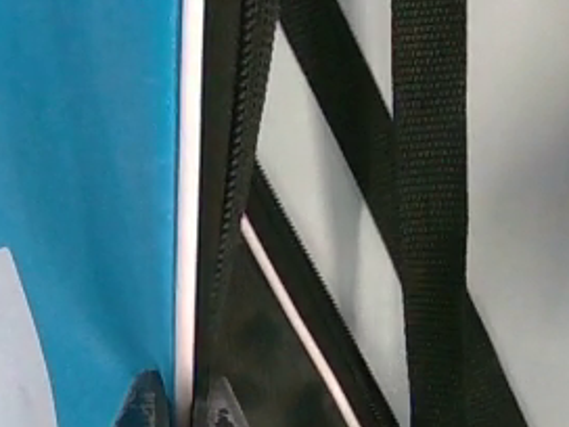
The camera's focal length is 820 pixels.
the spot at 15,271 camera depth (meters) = 0.192
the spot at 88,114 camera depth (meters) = 0.170
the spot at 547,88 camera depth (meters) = 0.270
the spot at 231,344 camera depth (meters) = 0.246
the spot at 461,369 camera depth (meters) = 0.266
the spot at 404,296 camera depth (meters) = 0.262
